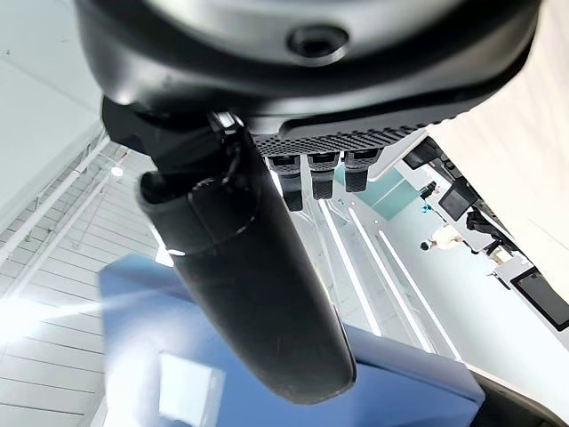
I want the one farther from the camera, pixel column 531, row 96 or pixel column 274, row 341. Pixel column 531, row 96 is the farther one.
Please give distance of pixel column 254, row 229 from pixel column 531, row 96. Approximately 22.3 cm.
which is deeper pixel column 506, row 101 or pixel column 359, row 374 pixel column 506, row 101
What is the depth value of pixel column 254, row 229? Around 6.0 cm.
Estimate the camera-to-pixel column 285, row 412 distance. Roughly 16.9 cm.
